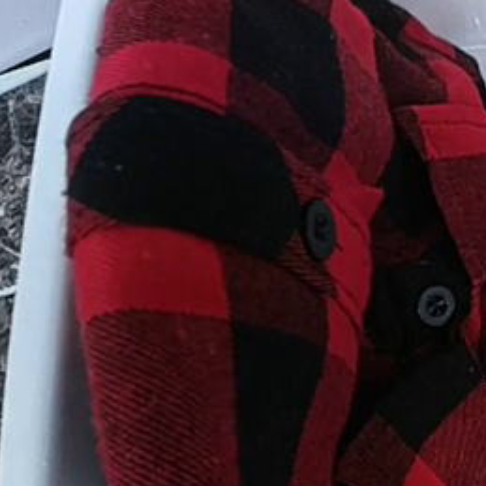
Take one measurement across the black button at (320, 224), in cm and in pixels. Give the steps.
True size ≈ 1.3 cm
Endpoints: (320, 199), (320, 259)
Apparent size = 259 - 199 = 60 px
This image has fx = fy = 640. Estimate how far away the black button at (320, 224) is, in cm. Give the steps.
Depth = focal length * true size / apparent size = 640 * 1.3 / 60 = 13.9 cm
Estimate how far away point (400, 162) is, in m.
0.182
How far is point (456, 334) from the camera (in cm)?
17.7
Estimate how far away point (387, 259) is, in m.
0.182
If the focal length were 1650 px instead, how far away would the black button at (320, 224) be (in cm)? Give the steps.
Depth = focal length * true size / apparent size = 1650 * 1.3 / 60 = 35.8 cm
